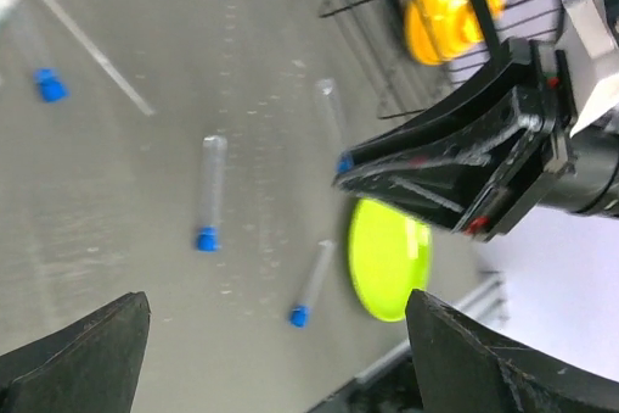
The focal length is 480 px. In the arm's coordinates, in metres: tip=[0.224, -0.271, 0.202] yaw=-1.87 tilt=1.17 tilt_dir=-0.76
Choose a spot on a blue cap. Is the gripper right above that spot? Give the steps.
Blue cap: at (51, 89)
Where the gripper would land: (51, 297)
Offset right in the picture: about -0.011 m
Offset up in the picture: about 0.119 m
Picture right, in the arm's axes = (cos(yaw), sin(yaw)) = (cos(-1.87), sin(-1.87)) = (-0.295, -0.956)
Picture up, in the arm's axes = (-sin(yaw), cos(yaw)) = (0.956, -0.295)
Move = offset right * picture right + offset up * picture up = -0.011 * (-0.295, -0.956) + 0.119 * (0.956, -0.295) = (0.117, -0.025) m
New position = tip + move = (0.224, -0.271) + (0.117, -0.025) = (0.341, -0.296) m
Length of the move = sqrt(0.117^2 + (-0.025)^2) = 0.120 m
Lined up (within 0.02 m)? 0.120 >= 0.02, so no
